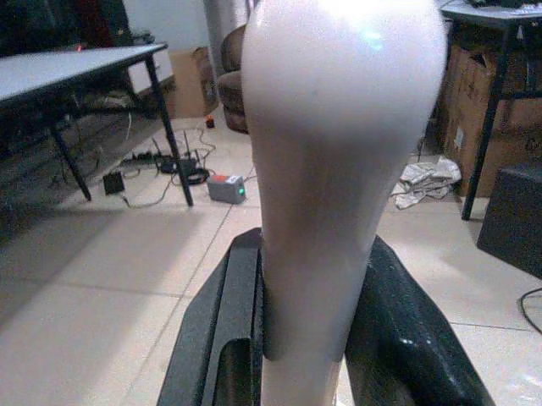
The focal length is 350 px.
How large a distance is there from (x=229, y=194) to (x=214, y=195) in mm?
87

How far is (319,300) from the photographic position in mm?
65

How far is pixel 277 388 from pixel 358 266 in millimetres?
46

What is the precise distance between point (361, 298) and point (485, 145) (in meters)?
1.223

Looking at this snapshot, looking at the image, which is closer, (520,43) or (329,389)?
(329,389)

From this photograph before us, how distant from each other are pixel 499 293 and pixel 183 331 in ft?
3.639

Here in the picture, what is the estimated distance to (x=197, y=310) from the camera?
0.067 m

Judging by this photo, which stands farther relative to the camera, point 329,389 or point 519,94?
point 519,94

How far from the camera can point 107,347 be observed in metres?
0.916

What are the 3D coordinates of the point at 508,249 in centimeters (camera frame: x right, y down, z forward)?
(69.6, 14.2, 100.8)

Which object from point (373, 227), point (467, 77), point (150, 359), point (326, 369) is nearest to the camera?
point (373, 227)

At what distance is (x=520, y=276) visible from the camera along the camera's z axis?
3.228 ft

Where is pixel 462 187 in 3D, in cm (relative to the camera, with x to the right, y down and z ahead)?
(73.6, -5.7, 132.8)

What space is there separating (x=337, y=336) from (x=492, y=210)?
112.3 cm

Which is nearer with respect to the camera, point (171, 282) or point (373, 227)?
point (373, 227)

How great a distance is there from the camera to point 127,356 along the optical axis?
88.9 centimetres

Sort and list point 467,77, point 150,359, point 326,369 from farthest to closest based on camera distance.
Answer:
point 467,77
point 150,359
point 326,369

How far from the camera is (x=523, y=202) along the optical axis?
92.4cm

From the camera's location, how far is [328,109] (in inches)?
2.21

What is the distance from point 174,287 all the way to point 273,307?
1083 mm

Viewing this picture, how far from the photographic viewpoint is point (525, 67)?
1004 mm

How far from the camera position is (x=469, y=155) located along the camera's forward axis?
4.184 feet

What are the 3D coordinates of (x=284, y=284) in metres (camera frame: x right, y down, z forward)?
(0.002, 0.016, 0.065)
